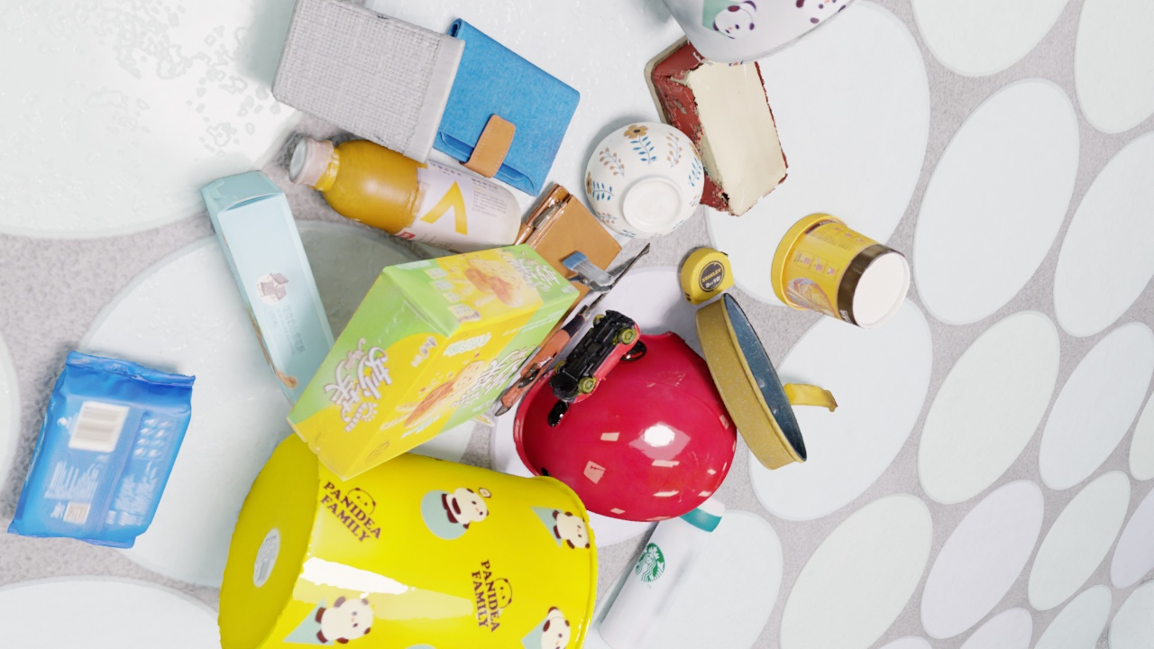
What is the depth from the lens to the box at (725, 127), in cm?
80.6
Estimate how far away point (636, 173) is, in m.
0.741
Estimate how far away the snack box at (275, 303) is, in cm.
64.2
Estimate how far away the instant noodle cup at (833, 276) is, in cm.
95.6
